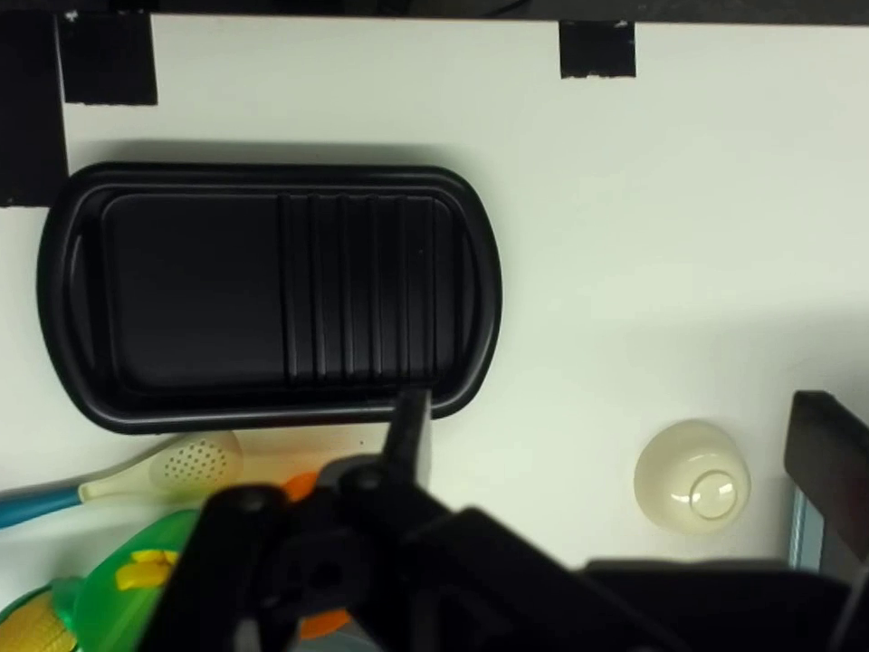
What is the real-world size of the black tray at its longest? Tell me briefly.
About 10.1 in, I think.
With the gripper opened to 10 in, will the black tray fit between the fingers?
Yes.
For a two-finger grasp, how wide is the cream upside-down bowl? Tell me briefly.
About 3.1 in.
